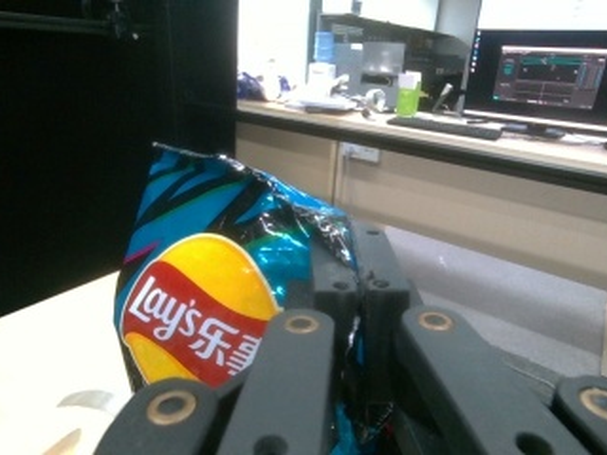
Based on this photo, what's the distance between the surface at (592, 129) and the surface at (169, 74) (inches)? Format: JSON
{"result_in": 61.4}
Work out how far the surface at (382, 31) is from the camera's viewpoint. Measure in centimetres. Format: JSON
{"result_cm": 382.7}
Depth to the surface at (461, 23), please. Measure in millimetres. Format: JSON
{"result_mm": 3755}
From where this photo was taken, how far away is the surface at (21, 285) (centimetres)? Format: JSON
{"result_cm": 125.9}
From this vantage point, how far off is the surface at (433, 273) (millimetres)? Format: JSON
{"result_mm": 2050}
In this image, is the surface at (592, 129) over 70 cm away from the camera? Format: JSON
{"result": true}
